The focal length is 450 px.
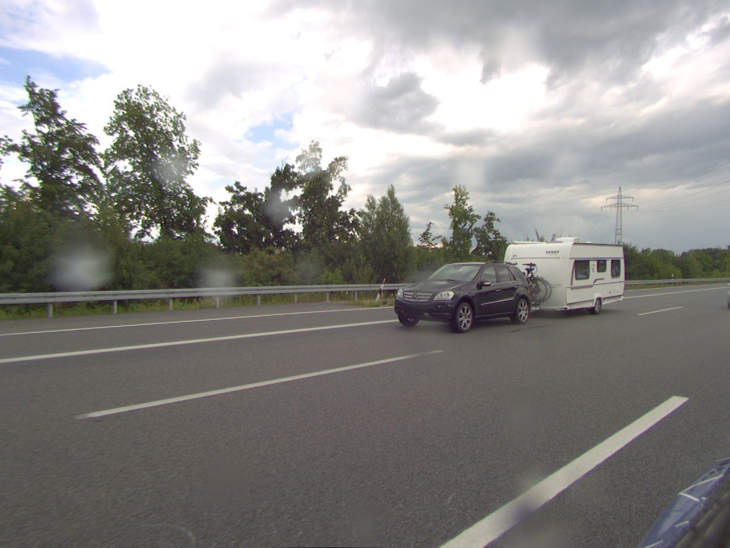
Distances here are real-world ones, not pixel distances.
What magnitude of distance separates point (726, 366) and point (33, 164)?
27.0 m

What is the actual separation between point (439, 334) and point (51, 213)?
19.8 meters

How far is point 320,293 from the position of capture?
80.1 ft

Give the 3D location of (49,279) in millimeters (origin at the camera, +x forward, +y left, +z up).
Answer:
(16244, 11932, -202)

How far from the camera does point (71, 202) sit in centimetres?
2252

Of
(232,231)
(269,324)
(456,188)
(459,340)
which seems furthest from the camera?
(456,188)

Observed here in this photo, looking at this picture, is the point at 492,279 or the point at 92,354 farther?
the point at 492,279

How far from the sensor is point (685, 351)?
28.9 feet

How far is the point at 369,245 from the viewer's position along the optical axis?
28.0 metres

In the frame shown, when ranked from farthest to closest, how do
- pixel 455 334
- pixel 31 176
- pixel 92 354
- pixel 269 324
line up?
pixel 31 176 → pixel 269 324 → pixel 455 334 → pixel 92 354

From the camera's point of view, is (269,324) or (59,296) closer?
(269,324)

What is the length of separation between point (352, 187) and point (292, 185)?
5.11m

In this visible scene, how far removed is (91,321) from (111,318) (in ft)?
3.20

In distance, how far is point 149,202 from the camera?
88.4 feet

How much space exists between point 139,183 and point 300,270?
49.1 feet

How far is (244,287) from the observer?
1921 cm

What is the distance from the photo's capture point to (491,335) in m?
10.5

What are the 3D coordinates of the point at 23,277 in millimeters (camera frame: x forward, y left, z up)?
(15416, 12321, -133)

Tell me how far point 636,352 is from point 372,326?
5.73 metres

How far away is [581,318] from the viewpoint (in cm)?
1496

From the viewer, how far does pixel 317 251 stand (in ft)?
94.4

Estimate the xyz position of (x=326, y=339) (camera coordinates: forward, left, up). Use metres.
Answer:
(9.65, 0.83, -1.35)

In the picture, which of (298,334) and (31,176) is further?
(31,176)
